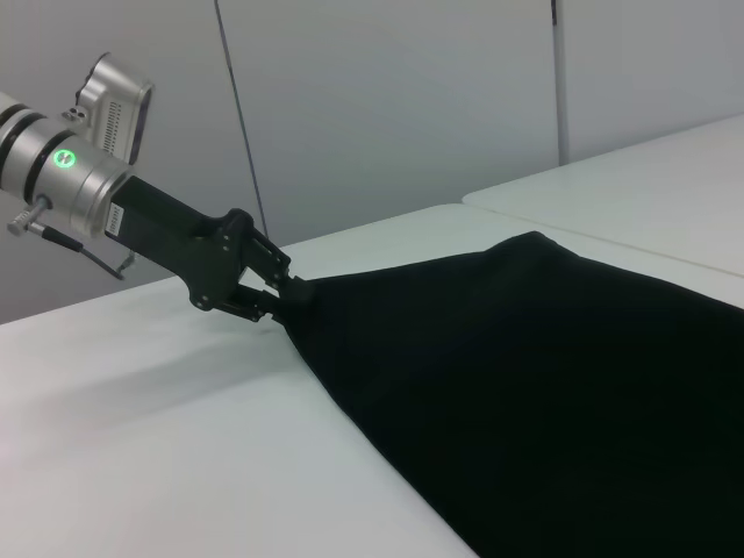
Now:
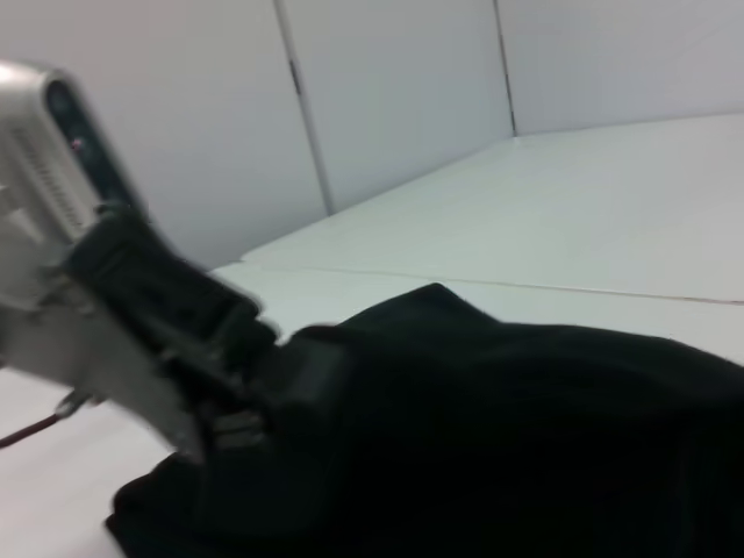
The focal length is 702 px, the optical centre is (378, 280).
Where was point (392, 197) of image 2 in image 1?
[637, 153]
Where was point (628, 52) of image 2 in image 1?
out of view
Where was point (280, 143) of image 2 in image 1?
[523, 79]
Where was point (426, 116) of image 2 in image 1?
[693, 65]
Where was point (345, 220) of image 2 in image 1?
[580, 173]
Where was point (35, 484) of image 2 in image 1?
[254, 405]
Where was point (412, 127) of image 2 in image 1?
[674, 75]
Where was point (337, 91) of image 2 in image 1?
[598, 26]
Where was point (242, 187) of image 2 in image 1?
[474, 122]
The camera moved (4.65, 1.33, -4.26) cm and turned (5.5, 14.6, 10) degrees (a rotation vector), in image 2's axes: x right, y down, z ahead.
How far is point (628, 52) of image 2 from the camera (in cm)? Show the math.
Same point in image 1: out of view, so can't triangulate
Depth ≈ 102.9 cm
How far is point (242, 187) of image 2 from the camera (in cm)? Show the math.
Same point in image 1: (474, 122)
Lens distortion: small
With the camera's turn undone = (474, 122) rotated by (-5.5, -14.6, -10) degrees = (272, 193)
Parallax in x = 272 - 242 = 30 px
Pixels from centre = 272 - 378 = -106 px
Depth = (focal length · move right - pixels from centre · move ahead) / parallax = (702 · 4.65 - (-106) · (-4.26)) / 30 = (3264.3 - 451.56) / 30 = 2812.74 / 30 = 93.8 cm
